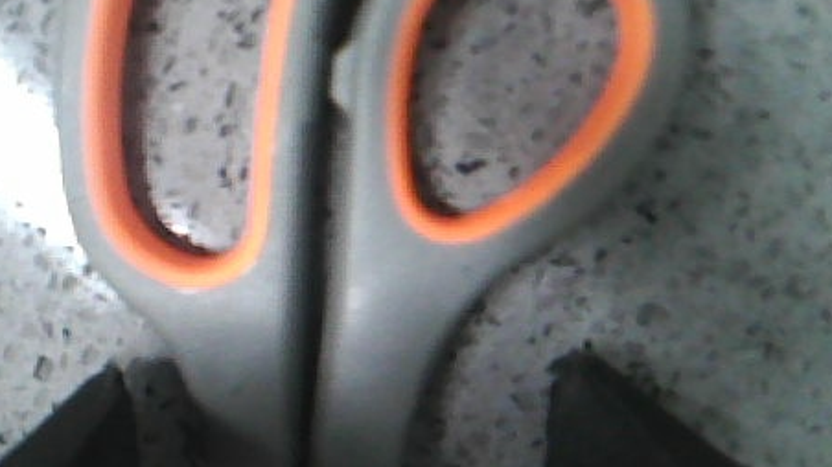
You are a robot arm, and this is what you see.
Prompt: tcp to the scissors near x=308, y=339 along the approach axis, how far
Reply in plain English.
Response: Projected onto the approach axis, the distance from the fingertips to the scissors near x=308, y=339 comes to 0.7 centimeters.

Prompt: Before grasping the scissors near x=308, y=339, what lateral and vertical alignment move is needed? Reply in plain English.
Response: The gripper is lined up with the scissors near x=308, y=339 once it moves 0.6 centimeters left and 1.0 centimeters up.

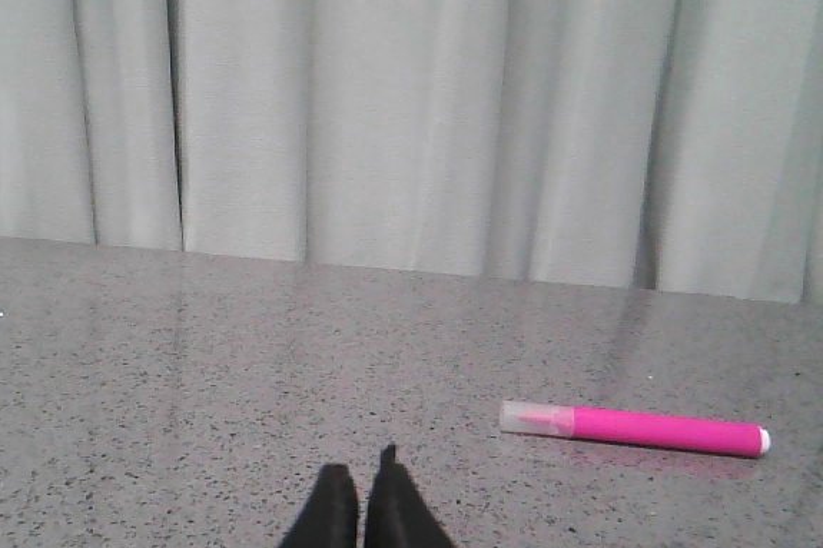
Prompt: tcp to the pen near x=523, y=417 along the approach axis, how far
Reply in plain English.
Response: Projected onto the approach axis, the distance from the fingertips to the pen comes to 21.6 centimeters.

